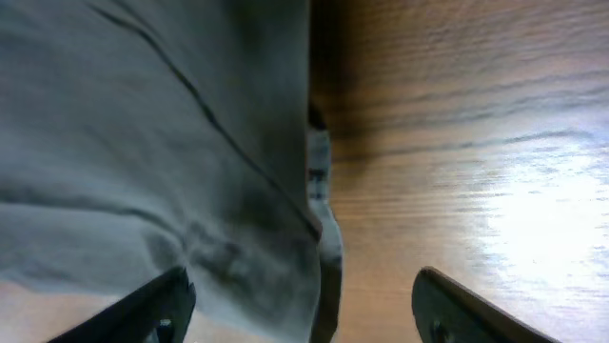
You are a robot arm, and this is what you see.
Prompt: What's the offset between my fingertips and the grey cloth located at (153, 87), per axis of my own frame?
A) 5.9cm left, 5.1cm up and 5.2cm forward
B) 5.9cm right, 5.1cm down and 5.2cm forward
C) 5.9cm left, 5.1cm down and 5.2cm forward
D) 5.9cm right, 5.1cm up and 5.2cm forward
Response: A)

